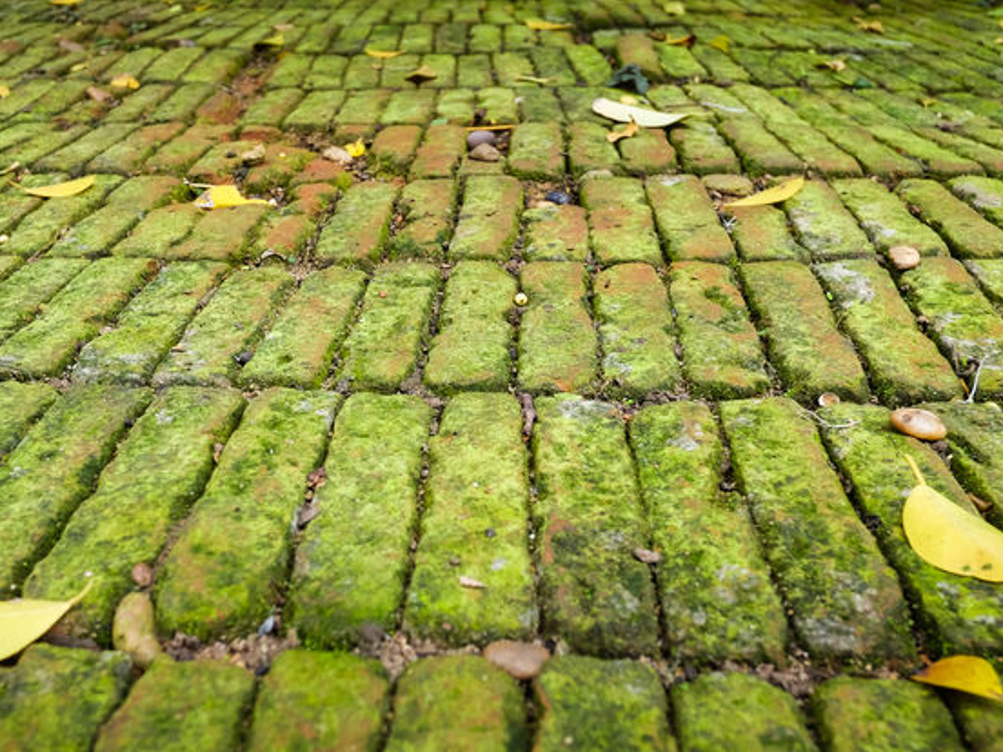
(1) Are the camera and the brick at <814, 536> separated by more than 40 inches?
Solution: No
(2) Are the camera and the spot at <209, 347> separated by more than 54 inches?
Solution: No
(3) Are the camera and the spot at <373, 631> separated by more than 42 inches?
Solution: No
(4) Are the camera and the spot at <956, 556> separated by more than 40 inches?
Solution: No
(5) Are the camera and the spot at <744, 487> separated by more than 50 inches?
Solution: No
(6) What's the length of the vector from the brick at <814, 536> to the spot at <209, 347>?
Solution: About 40.1 centimeters
